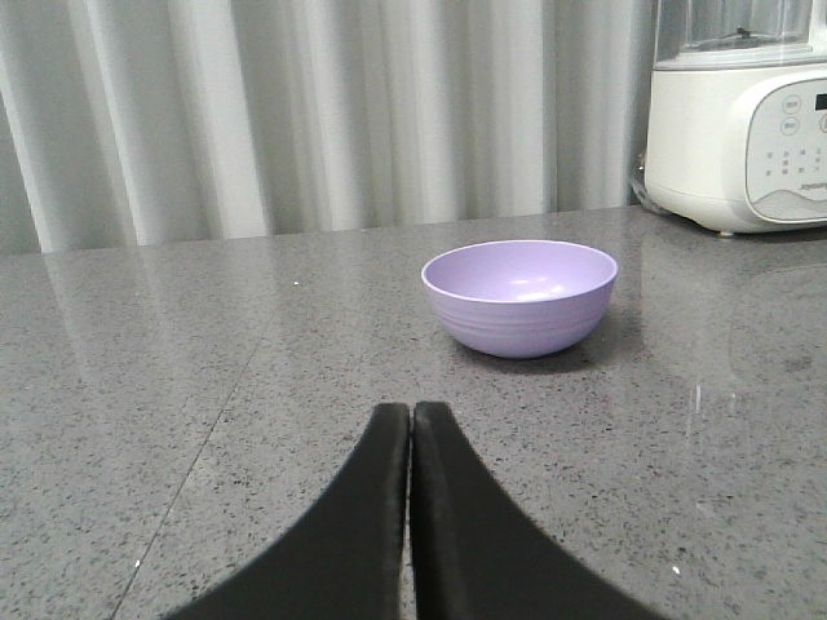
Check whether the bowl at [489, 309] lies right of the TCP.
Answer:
Yep
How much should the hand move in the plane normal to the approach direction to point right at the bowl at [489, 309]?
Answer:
Right by 4.9 cm and down by 8.3 cm
